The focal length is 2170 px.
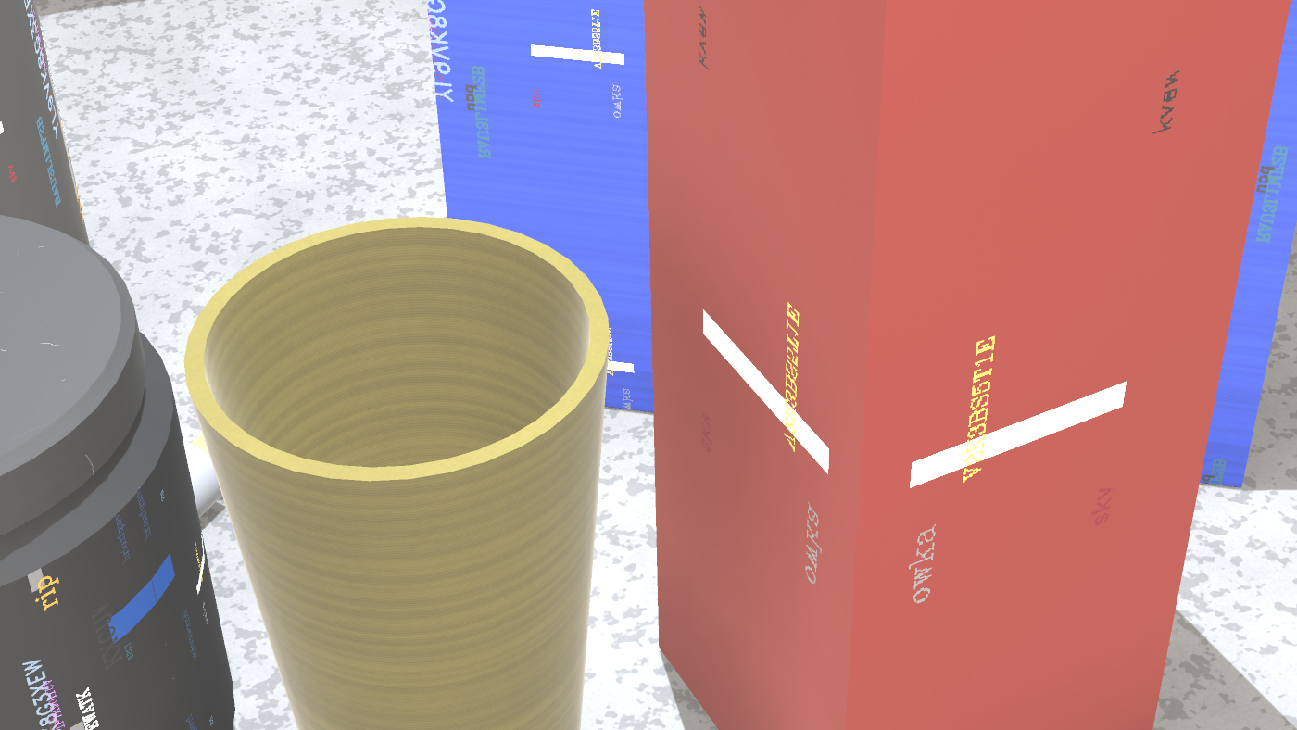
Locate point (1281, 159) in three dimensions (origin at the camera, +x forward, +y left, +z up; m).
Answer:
(0.422, -0.123, 0.040)

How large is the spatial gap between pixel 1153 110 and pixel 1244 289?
0.456 feet

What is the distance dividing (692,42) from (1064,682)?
13.8 centimetres

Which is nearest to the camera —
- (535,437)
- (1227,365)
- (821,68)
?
(821,68)

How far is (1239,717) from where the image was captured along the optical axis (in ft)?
1.391

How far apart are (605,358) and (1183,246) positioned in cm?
9.1

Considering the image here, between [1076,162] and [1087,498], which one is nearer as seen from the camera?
[1076,162]

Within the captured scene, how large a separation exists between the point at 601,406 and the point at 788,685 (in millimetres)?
72

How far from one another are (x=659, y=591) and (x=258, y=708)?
8.3 cm

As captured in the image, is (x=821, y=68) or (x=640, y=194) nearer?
(x=821, y=68)

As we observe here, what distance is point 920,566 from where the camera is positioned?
1.145 feet

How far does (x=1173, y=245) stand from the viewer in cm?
33.3

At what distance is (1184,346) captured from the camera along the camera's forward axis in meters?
0.349

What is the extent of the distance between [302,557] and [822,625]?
88 mm

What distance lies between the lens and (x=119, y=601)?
362 millimetres

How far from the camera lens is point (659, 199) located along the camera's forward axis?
36.7cm

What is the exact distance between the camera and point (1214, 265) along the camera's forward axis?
34.1 centimetres

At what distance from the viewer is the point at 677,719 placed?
1.399 ft

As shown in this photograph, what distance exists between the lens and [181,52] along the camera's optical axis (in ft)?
2.063

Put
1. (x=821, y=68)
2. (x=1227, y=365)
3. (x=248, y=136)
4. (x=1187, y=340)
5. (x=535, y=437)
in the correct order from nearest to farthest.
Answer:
(x=821, y=68), (x=535, y=437), (x=1187, y=340), (x=1227, y=365), (x=248, y=136)

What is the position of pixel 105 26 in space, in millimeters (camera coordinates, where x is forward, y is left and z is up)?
(641, 161, 100)

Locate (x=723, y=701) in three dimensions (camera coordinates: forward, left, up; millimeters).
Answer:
(416, -14, -65)
